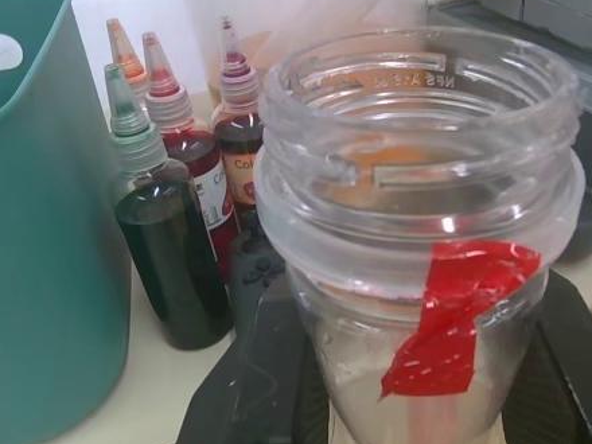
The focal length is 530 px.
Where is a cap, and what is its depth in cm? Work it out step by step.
Position in the image: (135, 137)
Edges: (105, 67), (148, 168)
Span in the image = √((148 − 105)² + (168 − 67)²) = 110 px
Real span ≈ 4.6 cm
Distance from the camera = focal length × real span ÷ span in the image = 530 × 4.6 ÷ 110 = 22.2 cm
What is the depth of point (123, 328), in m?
0.269
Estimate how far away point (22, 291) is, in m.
0.195
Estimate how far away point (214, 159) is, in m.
0.285
